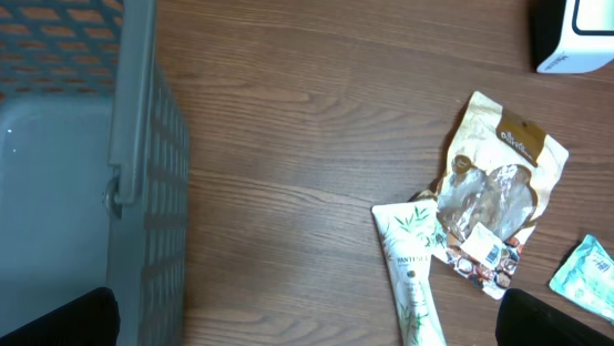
Prompt: I'd like to know which is nearer the camera: the point at (156, 123) or the point at (499, 196).
Response: The point at (156, 123)

Prompt: Where along the depth axis is the point at (461, 148), counting from the camera?
Response: Roughly 45.5 cm

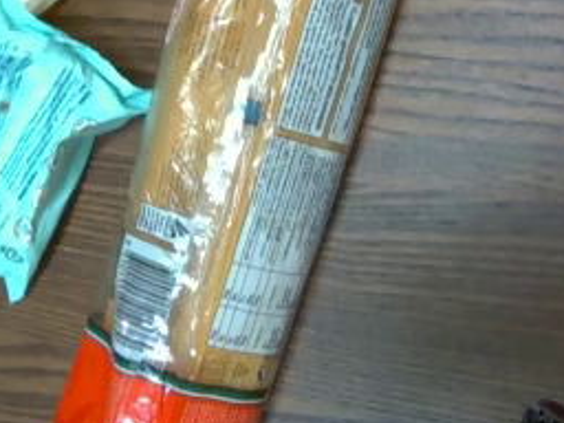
Prompt: I'd like to know which is nearer the camera: the point at (371, 247) or the point at (296, 31).
Response: The point at (296, 31)

Prompt: Where along the depth axis is the point at (313, 322), counting from the camera?
Response: Roughly 29.8 cm

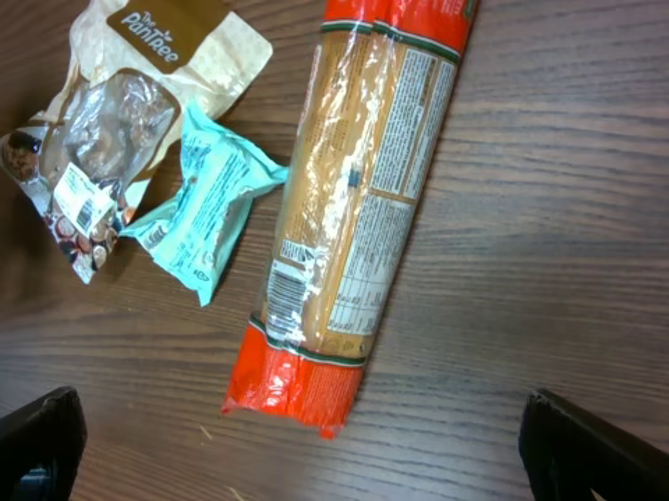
Prompt: I'd like to know which is nearer the camera: the point at (245, 88) or the point at (119, 386).
Response: The point at (245, 88)

Prompt: Where along the depth axis is the point at (542, 20), counting from the camera?
Response: Roughly 25.1 cm

